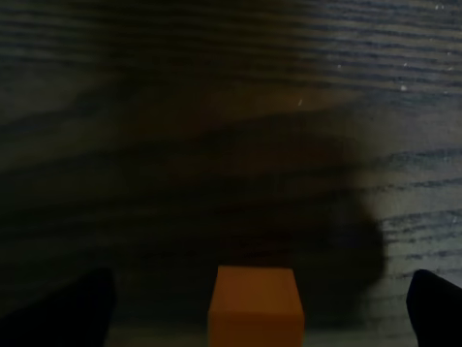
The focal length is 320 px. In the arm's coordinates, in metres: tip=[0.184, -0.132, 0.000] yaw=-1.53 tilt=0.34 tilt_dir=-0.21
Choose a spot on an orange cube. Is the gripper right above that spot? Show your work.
Orange cube: at (256, 303)
Spot straight below the gripper: (258, 289)
Gap right in the picture ≈ -0.001 m
Gap up in the picture ≈ 0.001 m
Picture right, in the arm's axes = (cos(yaw), sin(yaw)) = (cos(-1.53), sin(-1.53)) = (0.041, -0.999)
Picture up, in the arm's axes = (-sin(yaw), cos(yaw)) = (0.999, 0.041)
Move = gap right · picture right + gap up · picture up = -0.001 · (0.041, -0.999) + 0.001 · (0.999, 0.041) = (0.001, 0.001) m
New position = tip + move = (0.184, -0.132) + (0.001, 0.001) = (0.185, -0.131) m
Length of the move = √(0.001² + 0.001²) = 0.001 m
Lined up (within 0.02 m)? 0.001 < 0.02, so yes
